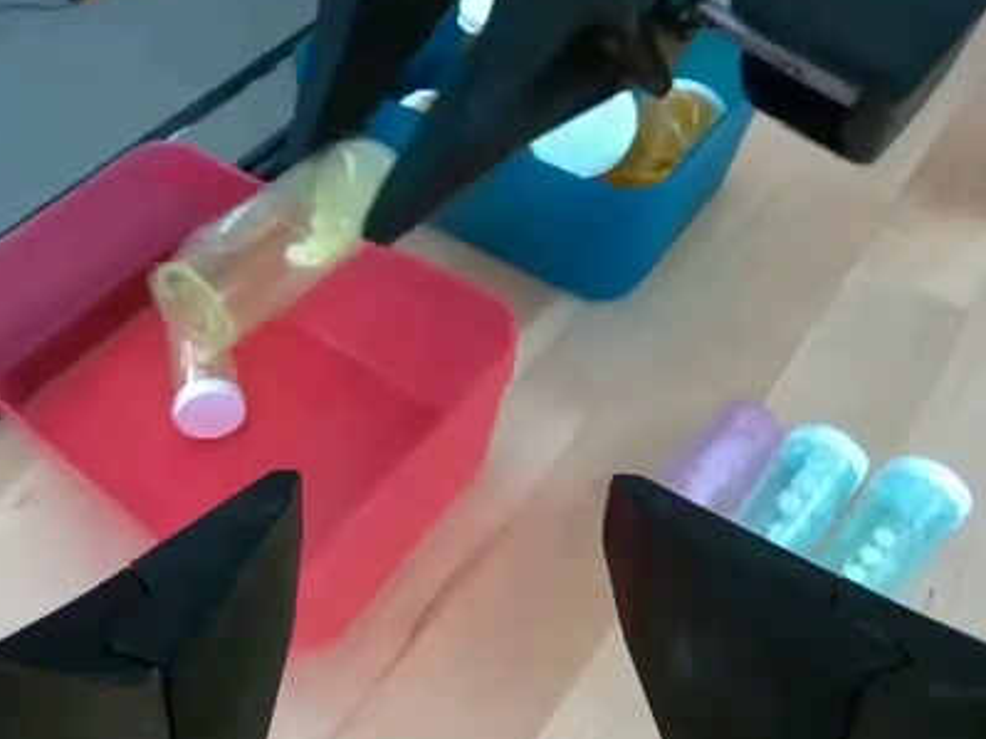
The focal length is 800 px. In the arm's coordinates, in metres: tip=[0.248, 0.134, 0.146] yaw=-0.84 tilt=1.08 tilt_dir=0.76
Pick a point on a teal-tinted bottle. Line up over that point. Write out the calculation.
Teal-tinted bottle: at (915, 502)
Where the gripper would land: below the image
Error right in the image ≈ 0.153 m
Error up in the image ≈ 0.082 m
Image right, in the arm's axes = (cos(yaw), sin(yaw)) = (cos(-0.84), sin(-0.84)) = (0.667, -0.745)
Image up, in the arm's axes = (-sin(yaw), cos(yaw)) = (0.745, 0.667)
Move = error right × image right + error up × image up = 0.153 × (0.667, -0.745) + 0.082 × (0.745, 0.667) = (0.163, -0.059) m
Goal = tip + move = (0.248, 0.134) + (0.163, -0.059) = (0.411, 0.075) m
Distance to move = √(0.163² + (-0.059)²) = 0.173 m
Already lined up (within 0.02 m)? 0.173 ≥ 0.02, so no
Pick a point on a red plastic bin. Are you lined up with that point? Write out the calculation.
Red plastic bin: at (379, 369)
Where the gripper would land: below the image
Error right in the image ≈ -0.021 m
Error up in the image ≈ 0.167 m
Image right, in the arm's axes = (cos(yaw), sin(yaw)) = (cos(-0.84), sin(-0.84)) = (0.667, -0.745)
Image up, in the arm's axes = (-sin(yaw), cos(yaw)) = (0.745, 0.667)
Move = error right × image right + error up × image up = -0.021 × (0.667, -0.745) + 0.167 × (0.745, 0.667) = (0.110, 0.127) m
Goal = tip + move = (0.248, 0.134) + (0.110, 0.127) = (0.358, 0.261) m
Distance to move = √(0.110² + 0.127²) = 0.168 m
Lined up (within 0.02 m)? 0.168 ≥ 0.02, so no
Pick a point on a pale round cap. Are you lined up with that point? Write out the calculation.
Pale round cap: at (208, 404)
Where the gripper would land: below the image
Error right in the image ≈ -0.084 m
Error up in the image ≈ 0.136 m
Image right, in the arm's axes = (cos(yaw), sin(yaw)) = (cos(-0.84), sin(-0.84)) = (0.667, -0.745)
Image up, in the arm's axes = (-sin(yaw), cos(yaw)) = (0.745, 0.667)
Move = error right × image right + error up × image up = -0.084 × (0.667, -0.745) + 0.136 × (0.745, 0.667) = (0.045, 0.153) m
Goal = tip + move = (0.248, 0.134) + (0.045, 0.153) = (0.293, 0.287) m
Distance to move = √(0.045² + 0.153²) = 0.159 m
Lined up (within 0.02 m)? 0.159 ≥ 0.02, so no
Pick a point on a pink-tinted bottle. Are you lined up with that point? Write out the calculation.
Pink-tinted bottle: at (712, 473)
Where the gripper would land: below the image
Error right in the image ≈ 0.092 m
Error up in the image ≈ 0.096 m
Image right, in the arm's axes = (cos(yaw), sin(yaw)) = (cos(-0.84), sin(-0.84)) = (0.667, -0.745)
Image up, in the arm's axes = (-sin(yaw), cos(yaw)) = (0.745, 0.667)
Move = error right × image right + error up × image up = 0.092 × (0.667, -0.745) + 0.096 × (0.745, 0.667) = (0.133, -0.005) m
Goal = tip + move = (0.248, 0.134) + (0.133, -0.005) = (0.381, 0.129) m
Distance to move = √(0.133² + (-0.005)²) = 0.133 m
Lined up (within 0.02 m)? 0.133 ≥ 0.02, so no
